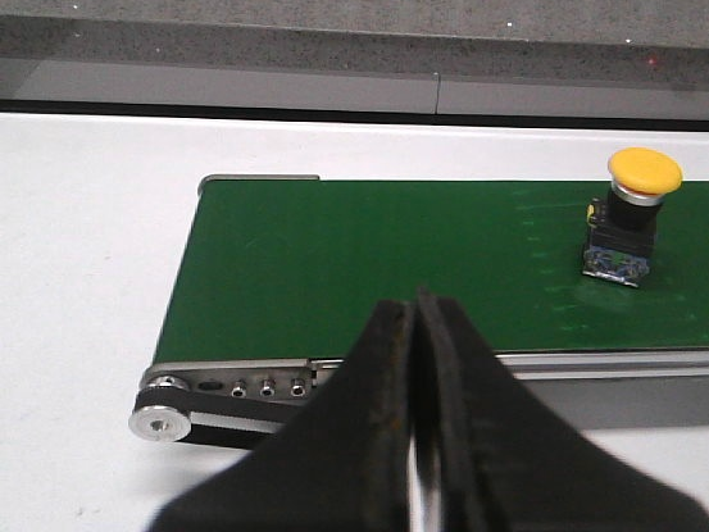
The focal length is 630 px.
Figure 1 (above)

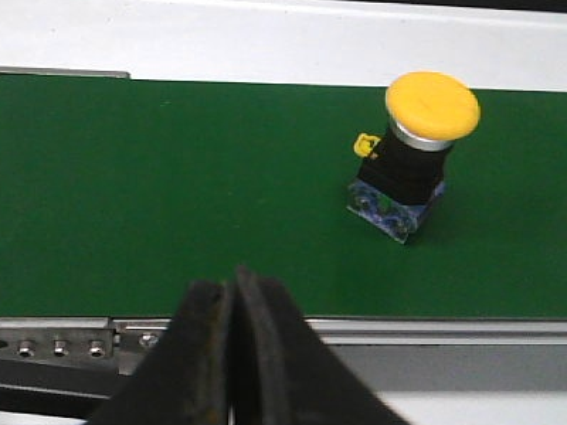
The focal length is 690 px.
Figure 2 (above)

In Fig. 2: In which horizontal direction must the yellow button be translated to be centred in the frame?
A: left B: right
A
